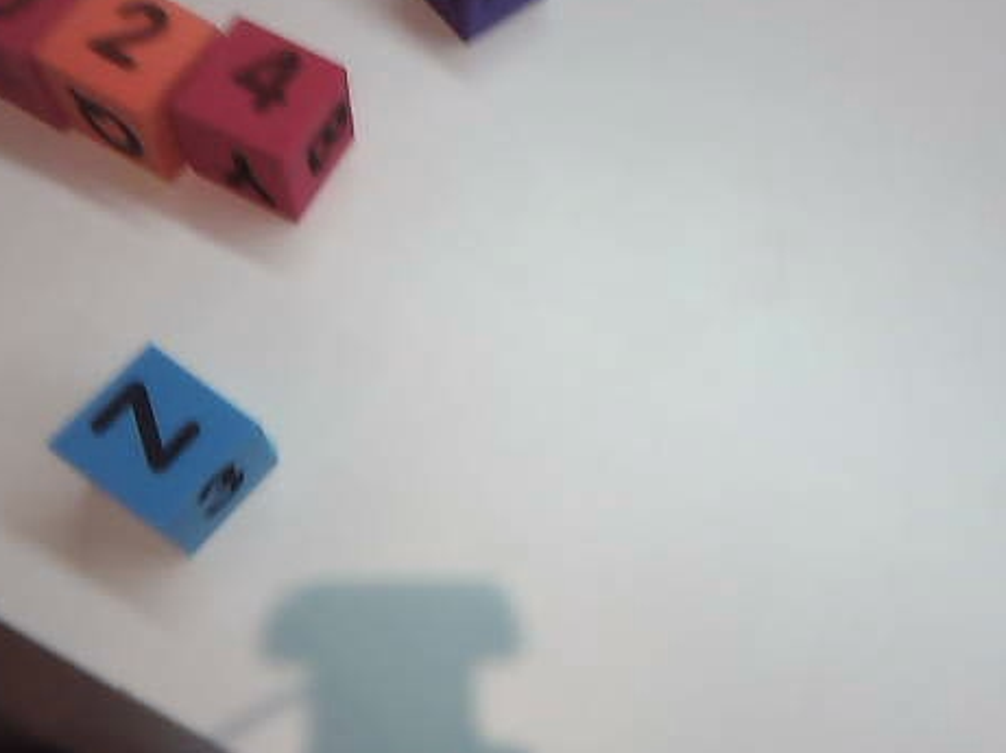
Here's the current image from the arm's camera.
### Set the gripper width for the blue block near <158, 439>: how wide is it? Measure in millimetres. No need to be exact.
Approximately 63mm.

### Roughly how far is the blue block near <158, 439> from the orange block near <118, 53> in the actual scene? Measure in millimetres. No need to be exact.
Approximately 163mm.

